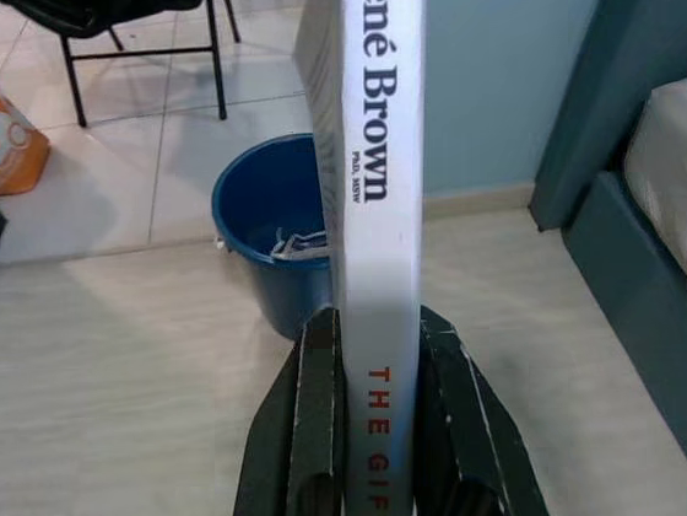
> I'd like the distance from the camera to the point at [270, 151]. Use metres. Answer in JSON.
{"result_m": 0.828}
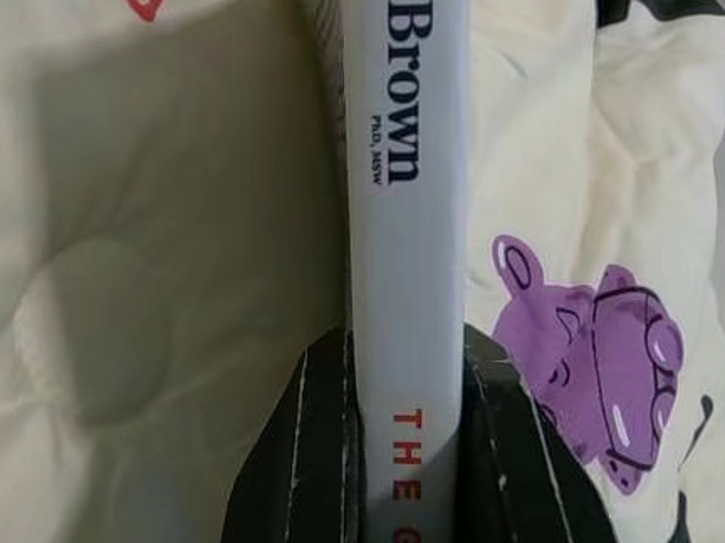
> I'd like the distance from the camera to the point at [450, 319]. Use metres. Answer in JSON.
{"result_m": 0.072}
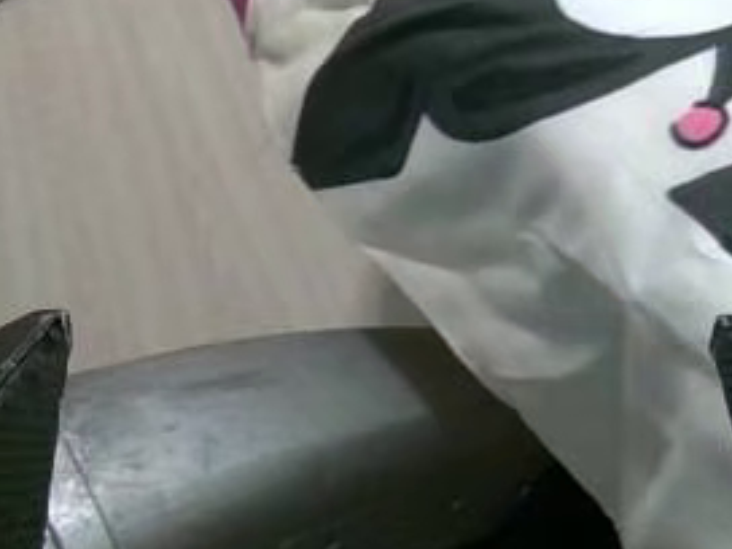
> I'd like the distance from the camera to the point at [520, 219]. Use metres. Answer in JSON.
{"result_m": 0.226}
